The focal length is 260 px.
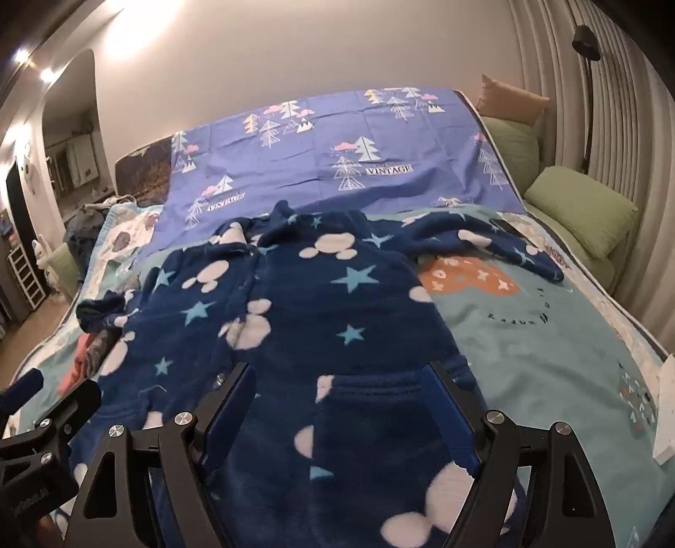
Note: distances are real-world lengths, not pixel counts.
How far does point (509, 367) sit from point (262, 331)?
0.844 ft

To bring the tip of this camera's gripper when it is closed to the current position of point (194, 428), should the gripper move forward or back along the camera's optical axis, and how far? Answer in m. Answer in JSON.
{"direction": "back", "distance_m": 0.063}

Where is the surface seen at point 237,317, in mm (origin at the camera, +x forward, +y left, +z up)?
(296, 123, -25)

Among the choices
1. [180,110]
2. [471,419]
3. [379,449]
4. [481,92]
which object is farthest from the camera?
[180,110]

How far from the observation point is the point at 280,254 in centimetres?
40.8

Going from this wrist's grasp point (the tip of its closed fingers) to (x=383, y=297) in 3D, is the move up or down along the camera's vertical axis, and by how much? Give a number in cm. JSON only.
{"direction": "up", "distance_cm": 3.5}

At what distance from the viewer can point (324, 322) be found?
11.00 inches

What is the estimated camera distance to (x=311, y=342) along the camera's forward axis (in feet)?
0.839

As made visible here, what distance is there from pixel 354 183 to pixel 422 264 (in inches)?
22.91

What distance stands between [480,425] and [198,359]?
0.274 metres

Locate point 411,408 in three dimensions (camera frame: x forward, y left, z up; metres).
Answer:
(0.178, -0.054, -0.084)

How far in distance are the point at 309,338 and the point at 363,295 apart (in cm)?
8.6

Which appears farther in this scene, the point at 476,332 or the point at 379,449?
the point at 476,332

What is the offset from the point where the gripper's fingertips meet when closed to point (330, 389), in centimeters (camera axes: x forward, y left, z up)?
(7.6, 0.9, -4.0)

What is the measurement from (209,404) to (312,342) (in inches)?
7.11

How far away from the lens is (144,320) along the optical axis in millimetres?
319

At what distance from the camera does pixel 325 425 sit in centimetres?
17.8

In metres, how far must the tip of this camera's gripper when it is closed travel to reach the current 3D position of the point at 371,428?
0.075

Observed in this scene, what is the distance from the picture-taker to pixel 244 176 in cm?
98.1

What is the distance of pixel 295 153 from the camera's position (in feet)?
3.146

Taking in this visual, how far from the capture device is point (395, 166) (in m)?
0.866

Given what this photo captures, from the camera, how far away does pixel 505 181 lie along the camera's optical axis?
2.645 feet

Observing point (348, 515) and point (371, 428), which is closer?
point (348, 515)

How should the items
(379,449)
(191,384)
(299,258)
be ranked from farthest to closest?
(299,258) > (191,384) > (379,449)

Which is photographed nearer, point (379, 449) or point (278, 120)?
point (379, 449)

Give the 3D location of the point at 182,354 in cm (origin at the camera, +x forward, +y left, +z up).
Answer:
(26.4, 18.6, -6.9)

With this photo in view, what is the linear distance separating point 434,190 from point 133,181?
1478 mm
